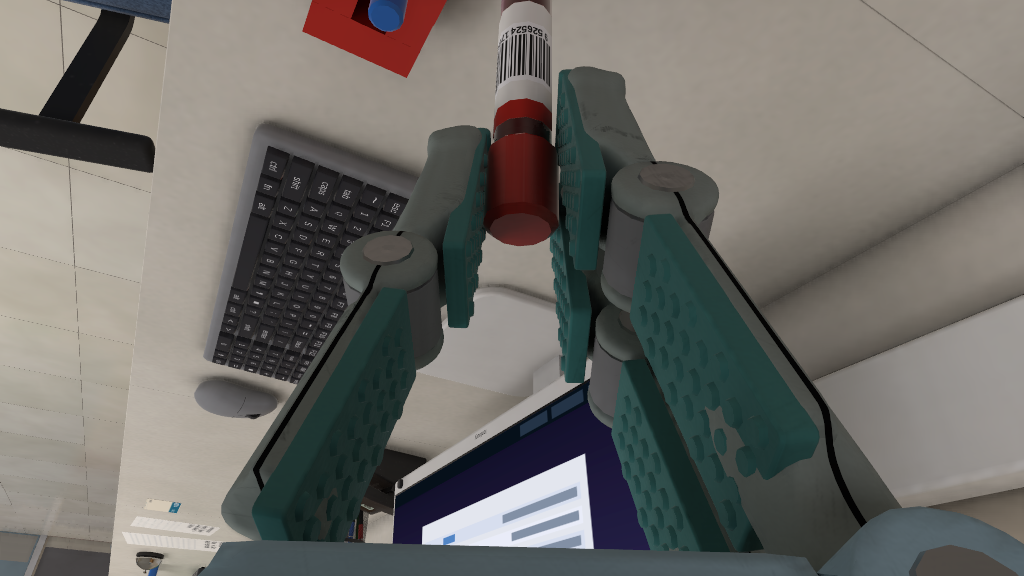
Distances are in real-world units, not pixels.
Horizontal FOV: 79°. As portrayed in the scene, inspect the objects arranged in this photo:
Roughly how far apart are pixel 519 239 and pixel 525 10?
58 mm

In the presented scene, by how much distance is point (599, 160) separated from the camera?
0.095 m

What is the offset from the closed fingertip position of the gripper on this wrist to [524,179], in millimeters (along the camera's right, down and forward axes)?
(0, -4, -6)

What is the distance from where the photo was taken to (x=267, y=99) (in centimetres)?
44.8

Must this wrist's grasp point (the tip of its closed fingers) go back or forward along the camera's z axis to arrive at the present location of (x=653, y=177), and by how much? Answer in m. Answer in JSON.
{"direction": "back", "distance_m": 0.042}

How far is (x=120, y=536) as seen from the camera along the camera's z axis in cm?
188.2

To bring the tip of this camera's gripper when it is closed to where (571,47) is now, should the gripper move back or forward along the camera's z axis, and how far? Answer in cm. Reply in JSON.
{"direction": "forward", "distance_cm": 27.6}

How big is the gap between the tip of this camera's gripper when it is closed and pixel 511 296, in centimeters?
51.8

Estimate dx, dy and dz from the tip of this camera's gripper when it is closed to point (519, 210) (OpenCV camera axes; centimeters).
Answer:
(-0.1, 0.3, -0.8)

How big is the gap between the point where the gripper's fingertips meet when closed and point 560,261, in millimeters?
16

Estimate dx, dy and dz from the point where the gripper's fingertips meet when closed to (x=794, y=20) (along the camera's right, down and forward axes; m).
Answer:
(0.171, -0.146, 0.255)

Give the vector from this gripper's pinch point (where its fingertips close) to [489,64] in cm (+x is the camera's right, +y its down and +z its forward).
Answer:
(-1.7, -13.1, 28.8)

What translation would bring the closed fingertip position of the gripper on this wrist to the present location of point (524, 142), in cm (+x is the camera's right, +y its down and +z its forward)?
(0.1, -1.2, -0.2)

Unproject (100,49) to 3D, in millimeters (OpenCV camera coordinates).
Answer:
(-596, -345, 907)

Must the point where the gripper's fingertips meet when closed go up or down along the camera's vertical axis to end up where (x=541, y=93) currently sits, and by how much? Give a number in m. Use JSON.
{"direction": "up", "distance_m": 0.025}

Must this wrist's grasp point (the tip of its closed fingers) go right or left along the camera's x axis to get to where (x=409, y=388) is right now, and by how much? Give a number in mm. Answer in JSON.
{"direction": "left", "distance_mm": 18}

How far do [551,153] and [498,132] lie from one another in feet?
0.042

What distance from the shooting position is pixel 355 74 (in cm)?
42.8

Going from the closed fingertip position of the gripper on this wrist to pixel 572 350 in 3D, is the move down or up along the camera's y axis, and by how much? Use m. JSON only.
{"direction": "down", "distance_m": 0.029}
